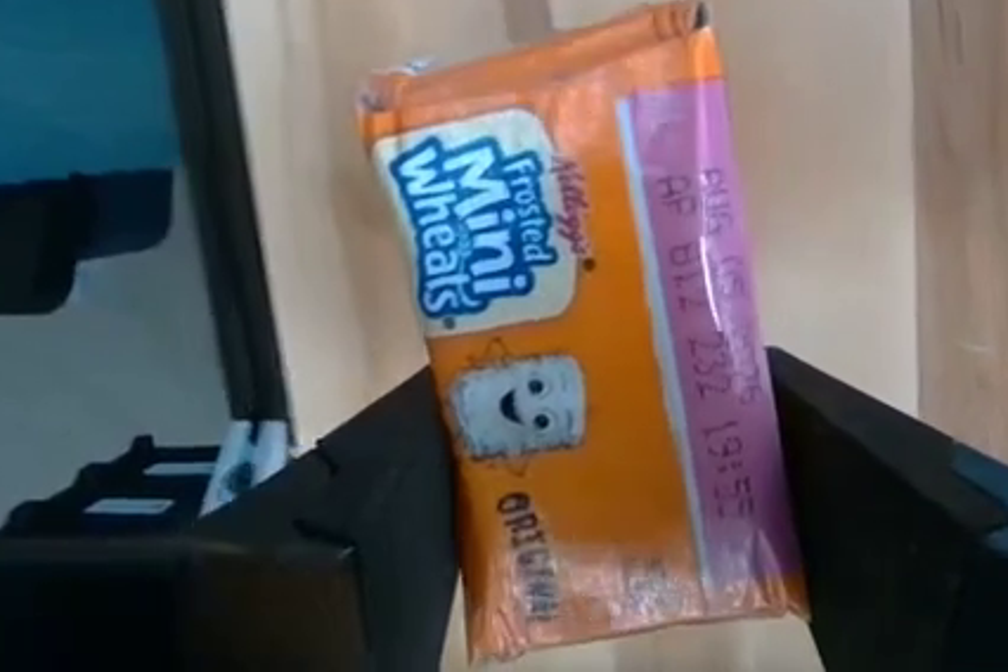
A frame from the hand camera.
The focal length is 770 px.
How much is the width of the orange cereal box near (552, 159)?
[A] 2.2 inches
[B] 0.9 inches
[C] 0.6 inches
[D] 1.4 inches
[D] 1.4 inches
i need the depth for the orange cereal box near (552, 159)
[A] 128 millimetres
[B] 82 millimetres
[B] 82 millimetres
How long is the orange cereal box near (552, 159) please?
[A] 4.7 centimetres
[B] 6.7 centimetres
[B] 6.7 centimetres
